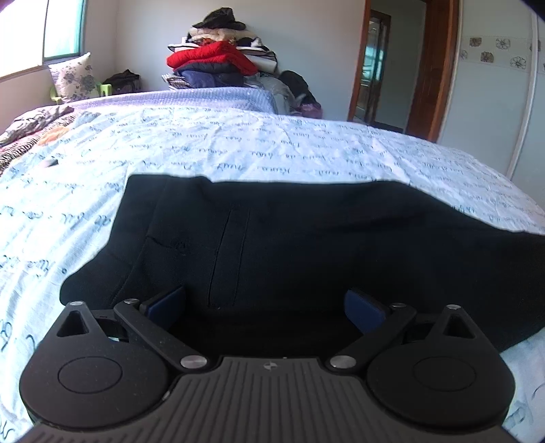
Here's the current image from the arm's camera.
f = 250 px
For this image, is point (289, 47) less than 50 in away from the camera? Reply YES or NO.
NO
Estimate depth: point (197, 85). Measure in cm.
About 150.2 cm
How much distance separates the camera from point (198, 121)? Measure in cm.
About 51.4 cm
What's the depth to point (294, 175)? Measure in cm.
About 30.3 cm
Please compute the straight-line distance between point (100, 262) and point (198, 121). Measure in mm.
About 454 mm
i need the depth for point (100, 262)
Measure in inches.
About 5.7 in
